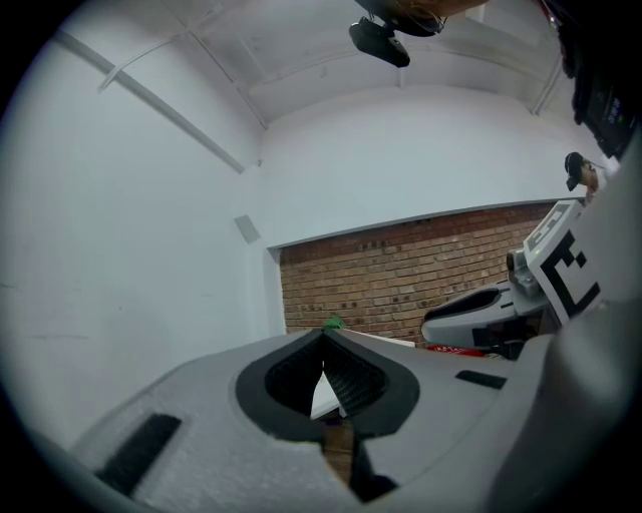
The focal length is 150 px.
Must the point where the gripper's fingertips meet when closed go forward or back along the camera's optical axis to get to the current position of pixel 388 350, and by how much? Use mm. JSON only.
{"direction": "back", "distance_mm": 42}

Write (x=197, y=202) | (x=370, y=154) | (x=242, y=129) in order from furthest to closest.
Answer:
(x=242, y=129)
(x=370, y=154)
(x=197, y=202)

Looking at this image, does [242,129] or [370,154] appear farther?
[242,129]

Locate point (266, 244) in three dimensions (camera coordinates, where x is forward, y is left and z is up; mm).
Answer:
(1191, 442, 88)

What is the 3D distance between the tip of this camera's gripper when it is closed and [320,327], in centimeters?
111.0

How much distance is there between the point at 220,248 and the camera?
3.011 ft

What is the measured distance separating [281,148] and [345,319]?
1.708 metres

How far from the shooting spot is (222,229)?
955mm

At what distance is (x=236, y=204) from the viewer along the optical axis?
3.621 feet

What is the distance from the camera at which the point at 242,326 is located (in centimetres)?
96.0

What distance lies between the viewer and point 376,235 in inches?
42.62

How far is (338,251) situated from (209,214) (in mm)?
961

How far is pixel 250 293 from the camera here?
43.38 inches

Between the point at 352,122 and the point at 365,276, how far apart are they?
1.417 meters

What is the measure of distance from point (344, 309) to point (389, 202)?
2.688 ft

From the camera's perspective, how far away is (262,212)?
124.6cm

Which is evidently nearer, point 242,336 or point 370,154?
point 242,336

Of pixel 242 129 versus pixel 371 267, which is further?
pixel 242 129

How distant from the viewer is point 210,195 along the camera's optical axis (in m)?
0.872

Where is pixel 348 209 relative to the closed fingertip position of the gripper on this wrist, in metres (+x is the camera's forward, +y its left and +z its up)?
(0.916, -0.189, 0.376)

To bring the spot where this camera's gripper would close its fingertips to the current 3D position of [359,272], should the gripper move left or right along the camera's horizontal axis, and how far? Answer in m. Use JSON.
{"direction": "right", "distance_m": 0.277}

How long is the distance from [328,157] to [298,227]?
664mm

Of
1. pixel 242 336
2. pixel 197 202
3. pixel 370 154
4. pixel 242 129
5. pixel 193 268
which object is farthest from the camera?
pixel 242 129

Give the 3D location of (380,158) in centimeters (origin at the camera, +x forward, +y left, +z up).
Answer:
(100.7, -46.4, 75.2)

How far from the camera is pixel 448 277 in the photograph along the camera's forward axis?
0.867 m

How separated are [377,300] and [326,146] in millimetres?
1346

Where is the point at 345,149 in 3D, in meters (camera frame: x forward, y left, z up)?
(1.112, -0.211, 0.895)
